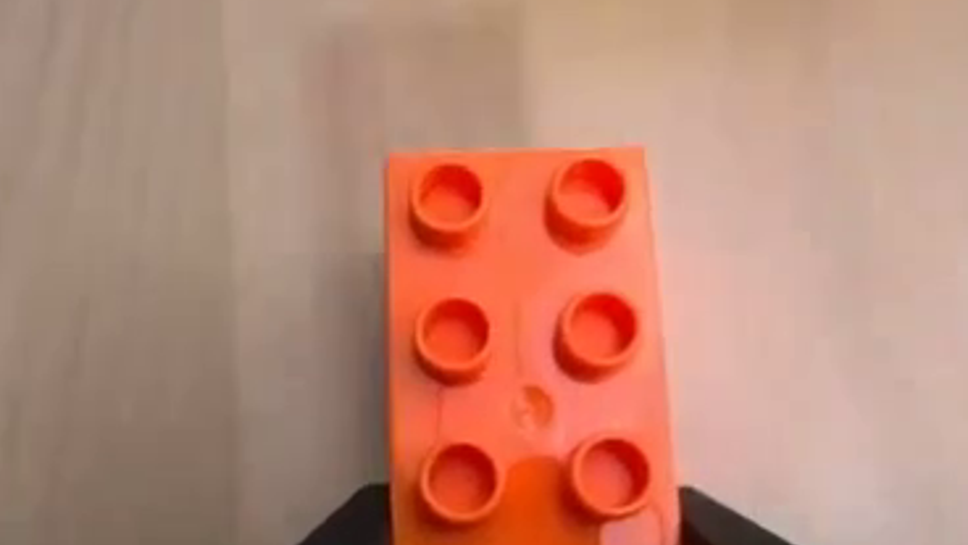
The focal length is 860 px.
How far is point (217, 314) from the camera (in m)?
0.13
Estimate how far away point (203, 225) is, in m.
0.13
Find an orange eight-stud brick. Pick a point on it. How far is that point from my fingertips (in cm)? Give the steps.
Where the fingertips would meet: at (537, 535), depth ≈ 10.9 cm
Orange eight-stud brick: at (537, 430), depth ≈ 9.4 cm
Ahead = object depth - fingertip depth = 9.4 - 10.9 = -1.5 cm
Right of the fingertips ≈ -0.1 cm
Down from the fingertips ≈ -1.4 cm
Distance = √(ahead² + right² + down²) = √((-1.5)² + (-0.1)² + (-1.4)²) = 2.1 cm
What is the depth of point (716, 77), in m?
0.13
